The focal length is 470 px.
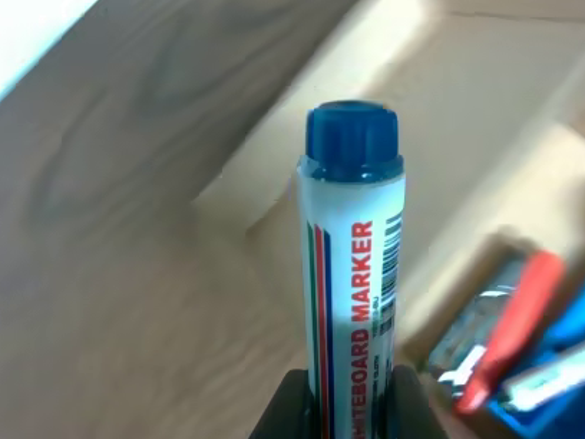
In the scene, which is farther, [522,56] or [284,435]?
[522,56]

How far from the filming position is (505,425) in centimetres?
24.9

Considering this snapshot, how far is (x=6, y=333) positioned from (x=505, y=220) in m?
0.363

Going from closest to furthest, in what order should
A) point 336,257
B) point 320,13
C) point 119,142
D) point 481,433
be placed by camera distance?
point 336,257 → point 481,433 → point 320,13 → point 119,142

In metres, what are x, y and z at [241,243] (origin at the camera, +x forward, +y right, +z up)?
(0.325, -0.034, -0.016)

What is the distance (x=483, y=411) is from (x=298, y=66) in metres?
0.257

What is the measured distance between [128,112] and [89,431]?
231 mm

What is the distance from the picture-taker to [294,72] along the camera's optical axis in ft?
1.110

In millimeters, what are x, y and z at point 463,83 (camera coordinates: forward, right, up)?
(240, 91, 72)

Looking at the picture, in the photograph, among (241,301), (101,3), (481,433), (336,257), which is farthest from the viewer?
(101,3)

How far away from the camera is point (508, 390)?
0.739 ft

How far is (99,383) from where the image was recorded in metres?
0.335

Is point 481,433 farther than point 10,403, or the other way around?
point 10,403

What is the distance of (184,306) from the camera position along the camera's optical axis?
0.329 metres

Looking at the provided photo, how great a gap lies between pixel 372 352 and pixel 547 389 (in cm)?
20.0

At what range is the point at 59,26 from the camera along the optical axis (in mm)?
399

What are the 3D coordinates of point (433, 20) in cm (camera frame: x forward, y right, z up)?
(29.5, 9.2, 12.8)

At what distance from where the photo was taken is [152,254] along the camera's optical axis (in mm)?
342

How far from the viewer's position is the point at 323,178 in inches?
2.47

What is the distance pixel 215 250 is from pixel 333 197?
27.4 cm

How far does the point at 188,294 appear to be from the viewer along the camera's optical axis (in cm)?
32.9

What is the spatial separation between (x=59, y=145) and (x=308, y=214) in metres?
0.368
